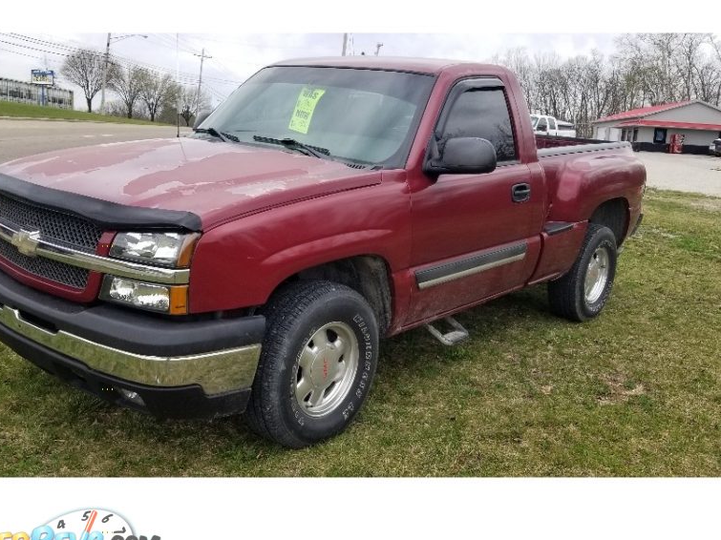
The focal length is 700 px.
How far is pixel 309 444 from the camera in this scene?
11.1ft

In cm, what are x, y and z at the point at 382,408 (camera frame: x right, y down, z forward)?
(12, 77, 390)

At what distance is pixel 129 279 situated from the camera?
2.78 meters

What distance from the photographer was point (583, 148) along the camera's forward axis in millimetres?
5446

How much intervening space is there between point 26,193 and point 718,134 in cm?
6239

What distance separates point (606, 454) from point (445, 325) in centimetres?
189

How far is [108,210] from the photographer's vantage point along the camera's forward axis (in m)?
2.78

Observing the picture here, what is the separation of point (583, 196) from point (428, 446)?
250cm

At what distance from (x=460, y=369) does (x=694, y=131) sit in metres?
59.5

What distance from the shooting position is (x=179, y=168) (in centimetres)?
326

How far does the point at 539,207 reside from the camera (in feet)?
15.3

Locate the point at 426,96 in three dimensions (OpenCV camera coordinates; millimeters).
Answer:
(372, -977, 3905)

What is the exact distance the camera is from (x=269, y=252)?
2.93 m

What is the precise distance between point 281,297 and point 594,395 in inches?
87.2

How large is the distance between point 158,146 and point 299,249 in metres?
1.32

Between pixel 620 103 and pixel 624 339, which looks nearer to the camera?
pixel 624 339

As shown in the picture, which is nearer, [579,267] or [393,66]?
[393,66]

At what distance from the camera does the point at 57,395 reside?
375 cm

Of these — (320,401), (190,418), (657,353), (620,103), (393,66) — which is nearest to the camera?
(190,418)

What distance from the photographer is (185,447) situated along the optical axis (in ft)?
11.2

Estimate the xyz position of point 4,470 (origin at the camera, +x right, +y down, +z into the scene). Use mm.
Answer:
(-1568, 884, 3109)

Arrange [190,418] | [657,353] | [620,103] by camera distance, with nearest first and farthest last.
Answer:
[190,418], [657,353], [620,103]

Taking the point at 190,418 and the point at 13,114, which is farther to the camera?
the point at 13,114
